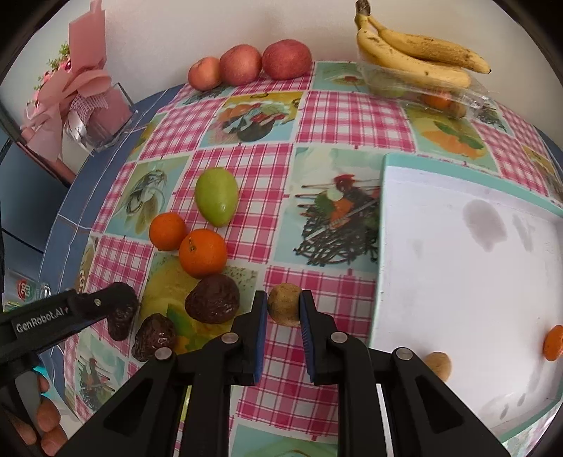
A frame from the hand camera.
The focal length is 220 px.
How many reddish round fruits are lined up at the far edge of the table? There are three reddish round fruits in a row there.
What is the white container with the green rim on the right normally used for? It is normally used for holding or carrying things.
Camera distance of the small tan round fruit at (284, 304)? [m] 0.119 meters.
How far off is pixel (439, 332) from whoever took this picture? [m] 0.113 meters.
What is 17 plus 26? It's 43.
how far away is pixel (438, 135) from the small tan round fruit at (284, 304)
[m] 0.239 meters.
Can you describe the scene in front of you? I see a table covered with a red checked cloth printed with fruit pictures, with assorted round fruits spread over it. A white container with a green rim is on the right, and bananas sit in a clear container at the back. My dark gripper fingers are around a small tan round fruit near the middle.
